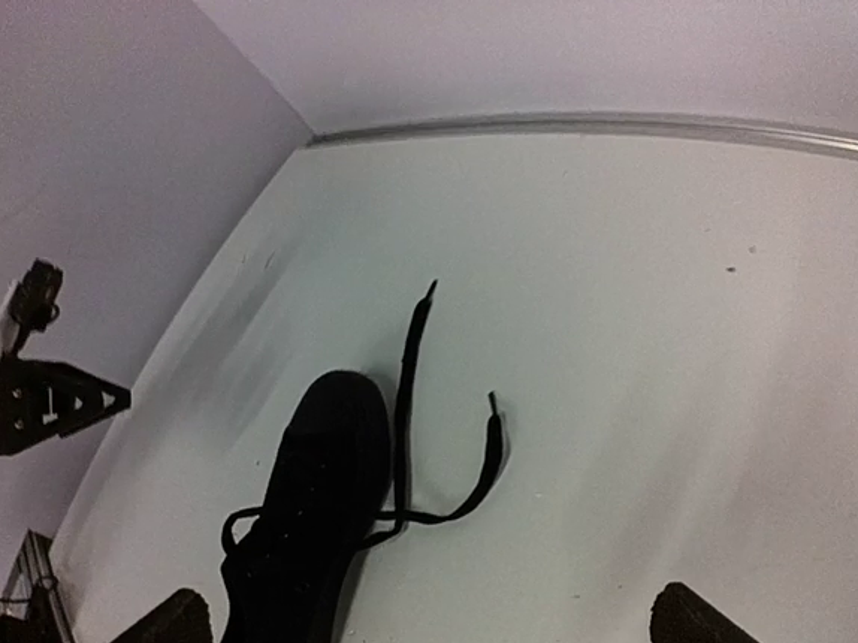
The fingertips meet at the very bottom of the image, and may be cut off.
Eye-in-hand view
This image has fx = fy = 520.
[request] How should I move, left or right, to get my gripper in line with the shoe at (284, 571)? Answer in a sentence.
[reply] The shoe at (284, 571) is positioned to the gripper's left.
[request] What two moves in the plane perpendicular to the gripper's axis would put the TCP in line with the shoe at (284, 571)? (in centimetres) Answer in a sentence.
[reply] The in-plane displacement from the gripper axis to the shoe at (284, 571) amounts to 9.7 cm to the left and 17.3 cm down.
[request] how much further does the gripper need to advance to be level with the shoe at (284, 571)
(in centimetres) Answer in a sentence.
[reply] The gripper's remaining advance to be level with the shoe at (284, 571) is 15.3 cm.
